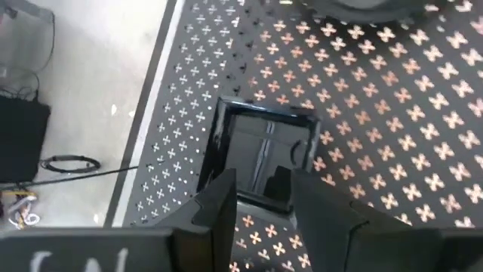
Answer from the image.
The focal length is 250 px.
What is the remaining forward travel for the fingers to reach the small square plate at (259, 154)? 38 mm
